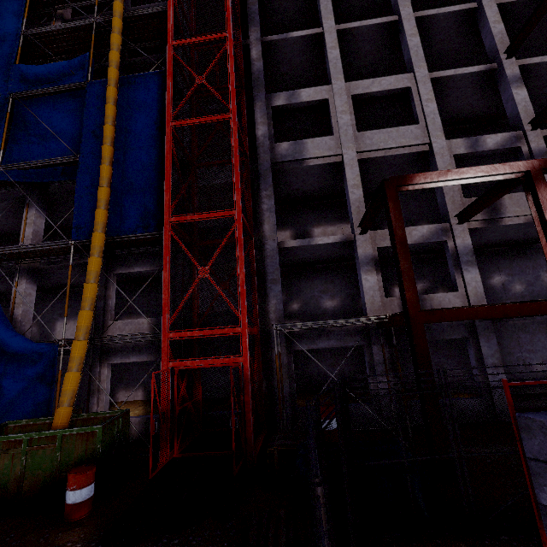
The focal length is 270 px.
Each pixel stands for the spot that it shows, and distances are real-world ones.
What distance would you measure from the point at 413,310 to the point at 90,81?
16960 millimetres

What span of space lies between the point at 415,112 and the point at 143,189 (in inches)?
516

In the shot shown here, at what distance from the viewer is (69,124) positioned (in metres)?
13.1

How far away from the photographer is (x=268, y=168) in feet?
42.6

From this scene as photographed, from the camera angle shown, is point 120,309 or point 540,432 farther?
point 120,309

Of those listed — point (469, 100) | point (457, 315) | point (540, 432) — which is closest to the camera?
point (540, 432)

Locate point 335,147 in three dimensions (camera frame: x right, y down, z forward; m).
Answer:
(2.96, -6.02, 13.05)

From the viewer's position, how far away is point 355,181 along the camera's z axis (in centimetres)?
1239

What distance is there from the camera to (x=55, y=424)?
26.2ft

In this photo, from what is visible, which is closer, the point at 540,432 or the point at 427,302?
the point at 540,432

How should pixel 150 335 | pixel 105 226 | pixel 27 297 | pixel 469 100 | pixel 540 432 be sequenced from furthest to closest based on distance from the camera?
pixel 469 100, pixel 27 297, pixel 105 226, pixel 150 335, pixel 540 432

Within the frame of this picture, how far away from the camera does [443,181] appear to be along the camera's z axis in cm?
829

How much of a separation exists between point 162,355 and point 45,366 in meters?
5.11

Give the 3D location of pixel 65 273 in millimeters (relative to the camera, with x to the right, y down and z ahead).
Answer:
(-10433, -21, 13711)

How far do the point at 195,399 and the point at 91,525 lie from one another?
4.38 metres

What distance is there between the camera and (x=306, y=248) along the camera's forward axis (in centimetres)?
1272

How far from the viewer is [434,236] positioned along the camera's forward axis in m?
11.6

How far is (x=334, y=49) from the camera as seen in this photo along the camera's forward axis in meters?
14.1

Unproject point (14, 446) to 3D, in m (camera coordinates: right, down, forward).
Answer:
(-6.51, 4.36, 6.89)

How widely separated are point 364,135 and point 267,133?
4.63 m

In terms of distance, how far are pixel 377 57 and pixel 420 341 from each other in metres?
17.7

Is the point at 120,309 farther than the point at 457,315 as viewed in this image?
Yes

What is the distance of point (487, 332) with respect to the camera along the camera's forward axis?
1048 centimetres
